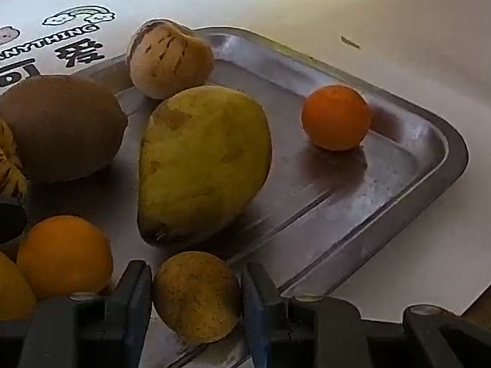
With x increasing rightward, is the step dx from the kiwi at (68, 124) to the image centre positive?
Yes

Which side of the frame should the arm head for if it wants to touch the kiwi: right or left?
Left

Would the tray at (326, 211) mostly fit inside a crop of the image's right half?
Yes

